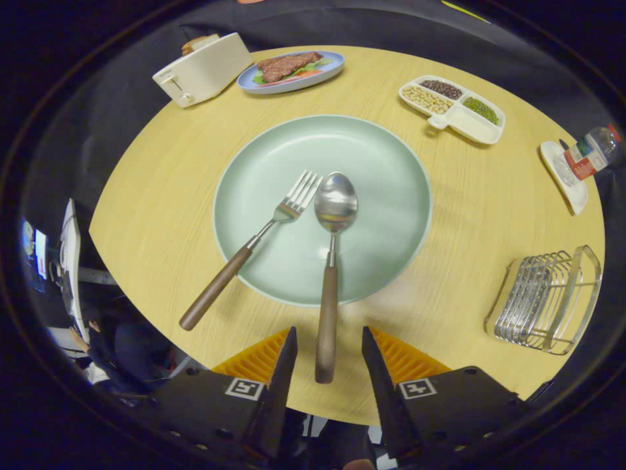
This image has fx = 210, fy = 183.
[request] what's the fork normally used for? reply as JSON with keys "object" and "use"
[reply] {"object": "fork", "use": "picking up and eating food"}
[request] Measure the straight-line distance from the surface at [323, 149] to the green plate located at [383, 163].
[reply] 6.8 centimetres.
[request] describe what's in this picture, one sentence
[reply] A gripper with orange fingers faces a round wooden table holding a pale green plate with a fork and spoon on it, surrounded by a white toaster, a dish of meat, a divided tray of beans, a bottle and a metal wire rack.
[request] Do you think the surface at [282, 125] or the surface at [428, 297] is closer to the camera?
[reply] The surface at [428, 297].
